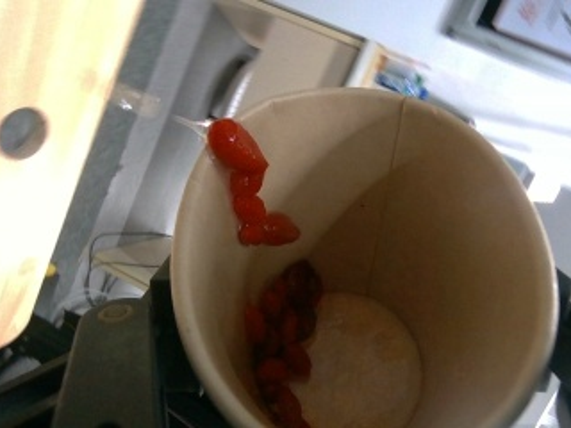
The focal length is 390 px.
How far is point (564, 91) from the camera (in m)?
1.265
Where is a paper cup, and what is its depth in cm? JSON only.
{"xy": [398, 191], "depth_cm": 12.3}
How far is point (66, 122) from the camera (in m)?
0.384
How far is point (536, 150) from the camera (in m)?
1.664
